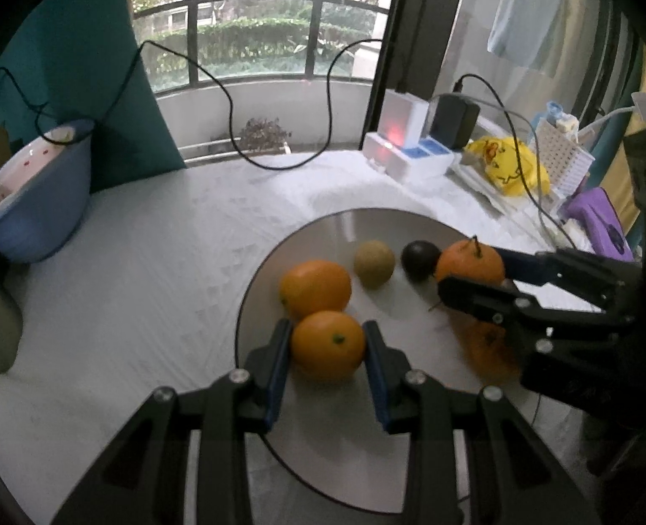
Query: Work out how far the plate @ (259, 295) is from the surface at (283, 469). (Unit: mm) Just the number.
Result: 87
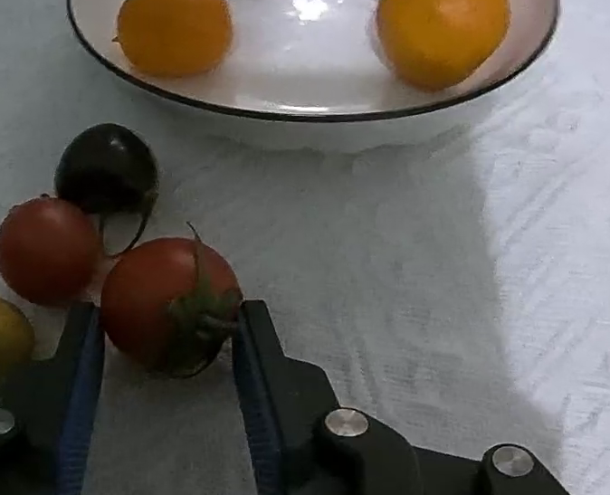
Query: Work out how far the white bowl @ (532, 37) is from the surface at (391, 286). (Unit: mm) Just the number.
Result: 86
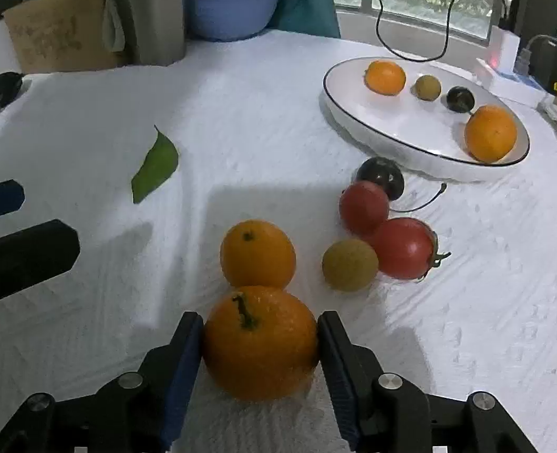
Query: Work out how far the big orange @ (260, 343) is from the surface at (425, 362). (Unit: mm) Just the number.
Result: 78
